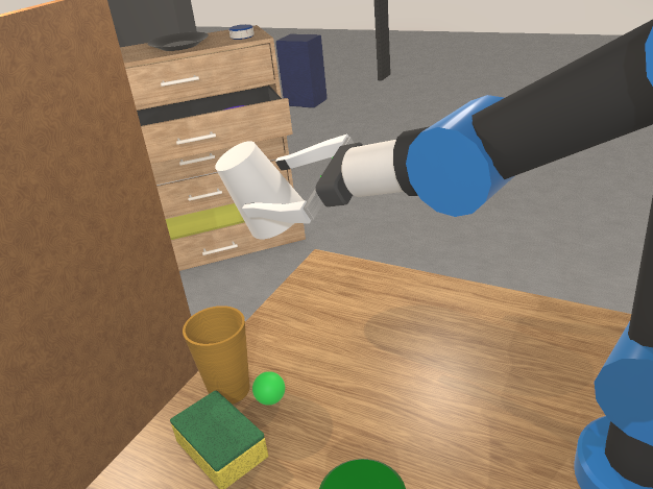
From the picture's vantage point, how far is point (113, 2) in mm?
2459

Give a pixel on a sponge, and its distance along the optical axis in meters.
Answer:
(219,439), 0.654 meters

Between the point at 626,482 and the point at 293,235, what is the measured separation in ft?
5.867

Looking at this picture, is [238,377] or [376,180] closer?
[376,180]

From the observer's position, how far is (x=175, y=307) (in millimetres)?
1286

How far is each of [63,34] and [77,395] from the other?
0.616 metres

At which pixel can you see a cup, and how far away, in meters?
[256,186], 0.744 meters

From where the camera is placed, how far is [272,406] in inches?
29.10

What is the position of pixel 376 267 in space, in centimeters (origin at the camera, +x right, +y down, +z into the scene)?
(8.0, 3.7, 97.5)

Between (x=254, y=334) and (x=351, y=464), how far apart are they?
0.364 metres

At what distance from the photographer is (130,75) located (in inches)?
78.58

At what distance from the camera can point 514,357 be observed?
2.533ft

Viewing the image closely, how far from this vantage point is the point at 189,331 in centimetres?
72.4

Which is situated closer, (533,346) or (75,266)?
(533,346)

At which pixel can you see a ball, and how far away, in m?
(268, 388), 0.718 m

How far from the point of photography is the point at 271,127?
6.718ft

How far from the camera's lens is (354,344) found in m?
0.821

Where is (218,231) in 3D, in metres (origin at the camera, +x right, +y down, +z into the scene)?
(-0.389, -0.045, 2.183)

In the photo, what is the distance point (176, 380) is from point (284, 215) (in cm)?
77.7

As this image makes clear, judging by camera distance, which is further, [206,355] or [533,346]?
[533,346]
